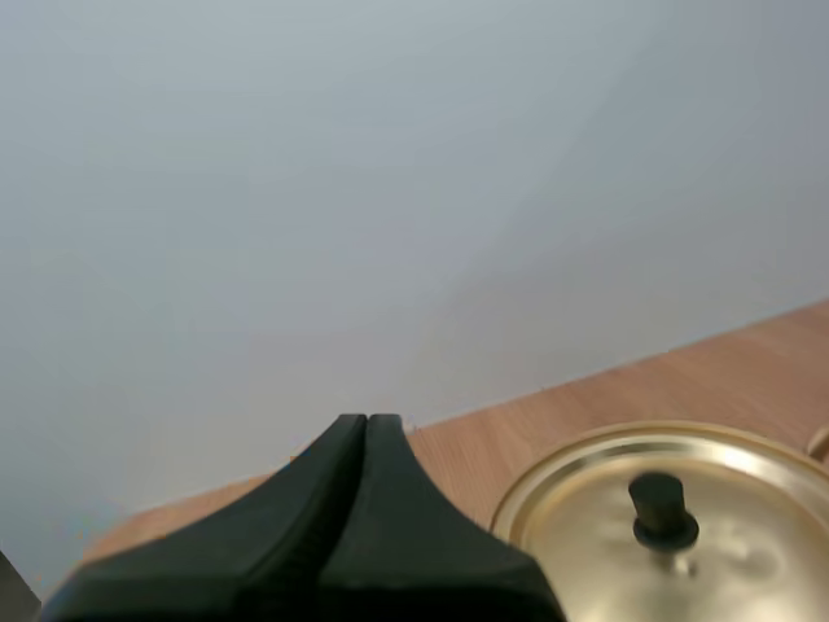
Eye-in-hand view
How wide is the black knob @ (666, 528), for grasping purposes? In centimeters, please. 2.2 cm, roughly.
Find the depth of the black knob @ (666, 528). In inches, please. I'd estimate 8.4 in.
